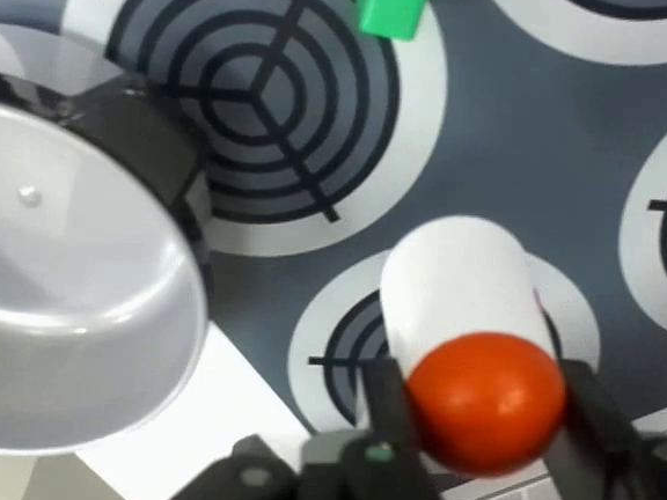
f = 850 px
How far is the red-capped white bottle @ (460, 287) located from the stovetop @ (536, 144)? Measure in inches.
4.6 inches.
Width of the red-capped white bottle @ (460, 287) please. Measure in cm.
3.0 centimetres.
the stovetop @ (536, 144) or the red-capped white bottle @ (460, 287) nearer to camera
The red-capped white bottle.
